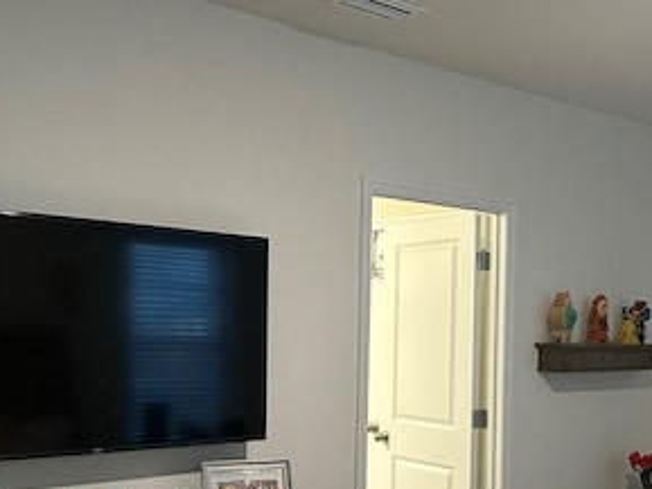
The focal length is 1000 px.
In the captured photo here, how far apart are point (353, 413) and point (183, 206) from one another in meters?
1.05

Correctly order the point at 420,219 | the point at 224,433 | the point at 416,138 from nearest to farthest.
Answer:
the point at 224,433, the point at 416,138, the point at 420,219

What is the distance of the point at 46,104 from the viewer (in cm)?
318

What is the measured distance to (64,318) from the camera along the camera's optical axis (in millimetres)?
3042

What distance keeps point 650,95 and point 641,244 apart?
91 cm

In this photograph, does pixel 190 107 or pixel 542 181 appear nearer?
pixel 190 107

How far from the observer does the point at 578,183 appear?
4797 mm

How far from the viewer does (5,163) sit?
310 centimetres

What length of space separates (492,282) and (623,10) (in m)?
1.55

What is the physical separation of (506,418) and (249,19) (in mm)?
2059

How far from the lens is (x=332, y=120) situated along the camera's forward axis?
12.7 ft

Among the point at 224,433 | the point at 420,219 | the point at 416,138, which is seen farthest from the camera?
the point at 420,219

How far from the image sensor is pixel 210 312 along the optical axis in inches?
133

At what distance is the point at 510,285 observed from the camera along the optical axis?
448cm

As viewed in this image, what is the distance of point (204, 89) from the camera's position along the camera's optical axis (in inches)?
139

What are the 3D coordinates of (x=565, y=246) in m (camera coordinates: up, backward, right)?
(-0.01, -4.72, 1.15)

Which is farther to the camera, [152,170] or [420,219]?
[420,219]

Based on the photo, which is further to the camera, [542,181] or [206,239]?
[542,181]

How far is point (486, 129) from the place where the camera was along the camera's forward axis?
4.41 metres

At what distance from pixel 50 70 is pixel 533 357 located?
8.11 feet

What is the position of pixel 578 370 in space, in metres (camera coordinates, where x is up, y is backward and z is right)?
(-0.59, -4.57, 1.19)

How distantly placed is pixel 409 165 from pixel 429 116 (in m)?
0.24

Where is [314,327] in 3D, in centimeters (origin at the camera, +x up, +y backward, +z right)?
(-31, -375, -4)
